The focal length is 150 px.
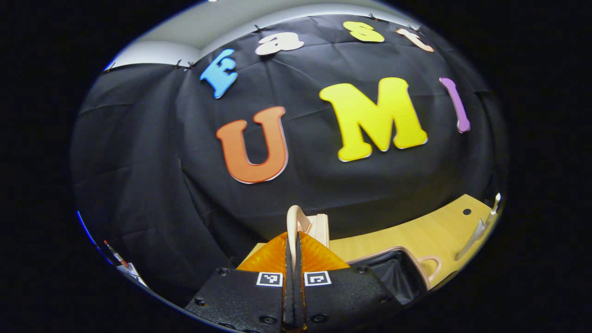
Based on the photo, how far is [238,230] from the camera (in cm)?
61.9

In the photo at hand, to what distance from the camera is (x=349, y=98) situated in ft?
1.394

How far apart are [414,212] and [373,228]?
20.5 cm

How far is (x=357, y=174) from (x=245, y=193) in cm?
44.4

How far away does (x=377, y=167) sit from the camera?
0.445 metres

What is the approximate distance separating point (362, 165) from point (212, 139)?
0.629m

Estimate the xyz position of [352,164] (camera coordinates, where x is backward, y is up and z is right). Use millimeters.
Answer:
(-465, 14, 190)

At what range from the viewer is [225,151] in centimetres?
57.0

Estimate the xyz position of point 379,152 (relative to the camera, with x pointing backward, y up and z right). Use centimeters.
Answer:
(-43.5, 5.9, 28.4)

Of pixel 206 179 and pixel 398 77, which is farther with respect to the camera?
pixel 206 179

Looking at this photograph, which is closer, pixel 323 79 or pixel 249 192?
pixel 323 79

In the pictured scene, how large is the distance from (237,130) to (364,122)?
47.7 centimetres

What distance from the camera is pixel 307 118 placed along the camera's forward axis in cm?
47.5

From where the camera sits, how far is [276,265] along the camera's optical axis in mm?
75

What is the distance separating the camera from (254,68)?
483 millimetres

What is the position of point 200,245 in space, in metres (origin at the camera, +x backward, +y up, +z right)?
(-0.479, -0.407, -0.440)

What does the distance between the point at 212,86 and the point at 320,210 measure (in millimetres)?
831

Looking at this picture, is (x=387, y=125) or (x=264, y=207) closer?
(x=387, y=125)

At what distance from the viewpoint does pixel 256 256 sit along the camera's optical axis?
3.37 inches

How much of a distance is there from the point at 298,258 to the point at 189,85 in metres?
1.054

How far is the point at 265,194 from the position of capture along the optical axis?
22.13 inches
